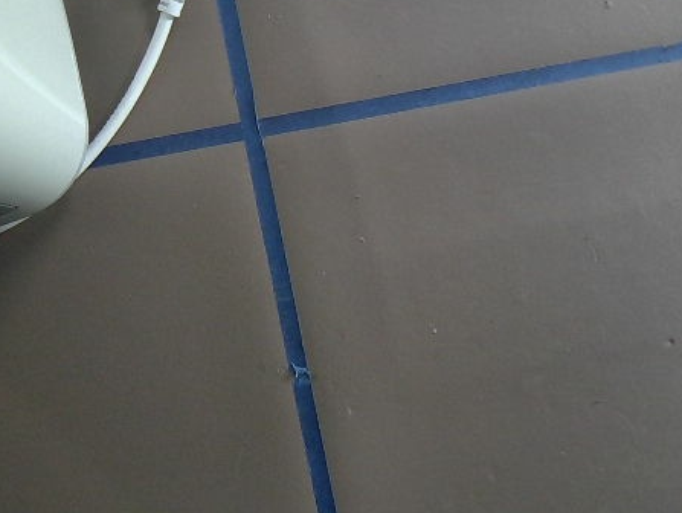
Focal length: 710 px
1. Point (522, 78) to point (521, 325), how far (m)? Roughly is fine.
0.14m
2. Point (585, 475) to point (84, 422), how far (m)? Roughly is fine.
0.27m
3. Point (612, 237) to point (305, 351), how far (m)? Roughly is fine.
0.18m
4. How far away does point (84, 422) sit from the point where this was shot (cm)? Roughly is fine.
38cm
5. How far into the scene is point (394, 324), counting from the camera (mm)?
384mm
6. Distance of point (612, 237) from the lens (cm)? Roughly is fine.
38cm
